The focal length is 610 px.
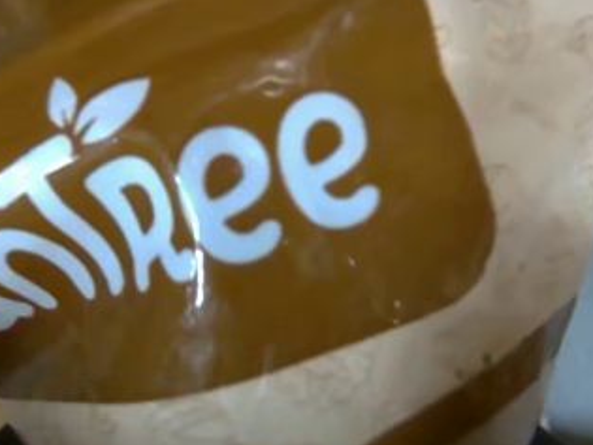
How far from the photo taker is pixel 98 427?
64mm

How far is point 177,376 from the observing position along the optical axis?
63 mm

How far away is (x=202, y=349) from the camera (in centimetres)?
6.3

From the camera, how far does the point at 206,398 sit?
0.205 feet

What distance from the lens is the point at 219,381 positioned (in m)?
0.063

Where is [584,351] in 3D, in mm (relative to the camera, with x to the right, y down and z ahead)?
(51, 23, 110)

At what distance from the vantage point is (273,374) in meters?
0.063

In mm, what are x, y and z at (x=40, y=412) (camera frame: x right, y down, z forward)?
(-28, 21, 66)

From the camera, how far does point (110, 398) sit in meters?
0.064

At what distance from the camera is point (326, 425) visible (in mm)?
64

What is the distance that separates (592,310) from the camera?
109 mm
